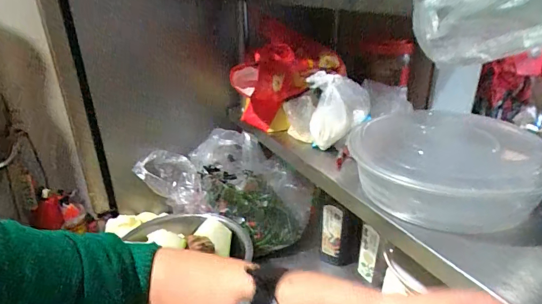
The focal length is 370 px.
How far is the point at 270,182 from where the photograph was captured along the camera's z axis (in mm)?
879

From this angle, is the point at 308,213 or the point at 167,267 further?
the point at 308,213

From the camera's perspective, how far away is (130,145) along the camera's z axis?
1018mm

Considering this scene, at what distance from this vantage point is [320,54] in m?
0.761

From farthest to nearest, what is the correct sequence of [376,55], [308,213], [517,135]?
1. [308,213]
2. [376,55]
3. [517,135]

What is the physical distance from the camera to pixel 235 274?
1.017ft

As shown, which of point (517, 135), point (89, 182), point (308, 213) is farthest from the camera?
point (89, 182)

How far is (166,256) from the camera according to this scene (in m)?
0.342

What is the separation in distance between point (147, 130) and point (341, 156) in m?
0.528

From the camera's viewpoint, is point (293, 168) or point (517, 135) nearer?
point (517, 135)

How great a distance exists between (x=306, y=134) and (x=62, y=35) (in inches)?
22.14

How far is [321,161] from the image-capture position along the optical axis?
74.4 cm

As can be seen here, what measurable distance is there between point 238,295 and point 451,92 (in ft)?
2.574

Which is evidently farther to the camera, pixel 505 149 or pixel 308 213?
pixel 308 213

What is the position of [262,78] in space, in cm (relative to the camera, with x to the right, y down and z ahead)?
(-1.8, -15.8, 79.5)

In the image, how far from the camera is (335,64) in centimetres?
82.8

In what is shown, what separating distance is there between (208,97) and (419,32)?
2.248ft

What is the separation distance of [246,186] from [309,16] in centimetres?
44.7

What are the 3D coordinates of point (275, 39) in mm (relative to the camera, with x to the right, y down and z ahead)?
(8, -191, 629)

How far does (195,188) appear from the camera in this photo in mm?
906

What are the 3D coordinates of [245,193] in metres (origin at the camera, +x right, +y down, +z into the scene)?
(-0.062, 0.099, 0.888)

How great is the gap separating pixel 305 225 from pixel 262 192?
5.57 inches

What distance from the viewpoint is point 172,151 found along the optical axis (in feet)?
3.178
